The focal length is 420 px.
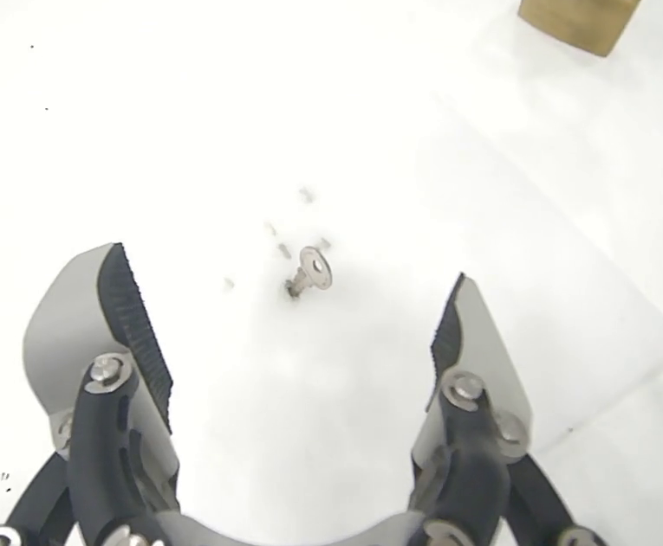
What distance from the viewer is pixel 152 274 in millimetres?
215

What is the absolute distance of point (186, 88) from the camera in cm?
23.3

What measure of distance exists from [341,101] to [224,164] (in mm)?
69

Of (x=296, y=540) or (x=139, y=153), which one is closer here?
(x=296, y=540)

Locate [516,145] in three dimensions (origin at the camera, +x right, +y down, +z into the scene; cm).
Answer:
(8.2, -5.7, 18.8)

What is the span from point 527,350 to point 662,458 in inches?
2.44

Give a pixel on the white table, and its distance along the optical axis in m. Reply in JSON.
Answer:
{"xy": [40, 162], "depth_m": 0.249}

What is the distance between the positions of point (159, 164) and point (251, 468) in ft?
0.551

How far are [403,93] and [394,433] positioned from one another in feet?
0.519

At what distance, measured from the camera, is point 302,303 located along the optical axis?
19.4 centimetres

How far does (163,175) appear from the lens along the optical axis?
226 millimetres

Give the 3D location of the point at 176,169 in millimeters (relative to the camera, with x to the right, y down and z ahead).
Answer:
(-86, -58, 224)

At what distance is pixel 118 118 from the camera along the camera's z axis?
24.1 cm

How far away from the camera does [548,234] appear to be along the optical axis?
0.178m

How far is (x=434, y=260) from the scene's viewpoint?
7.30 inches

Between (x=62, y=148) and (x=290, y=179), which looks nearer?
(x=290, y=179)

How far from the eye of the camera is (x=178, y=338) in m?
0.204
